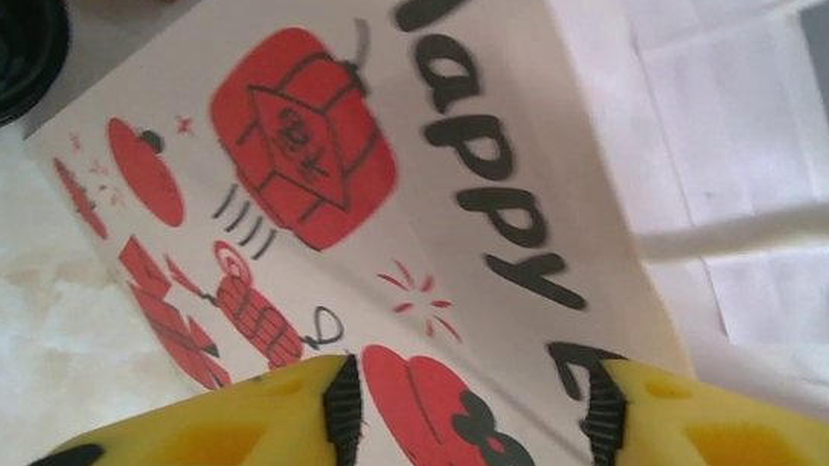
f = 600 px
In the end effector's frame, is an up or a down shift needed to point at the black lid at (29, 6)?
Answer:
up
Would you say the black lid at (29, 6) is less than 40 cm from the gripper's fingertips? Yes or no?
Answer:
yes
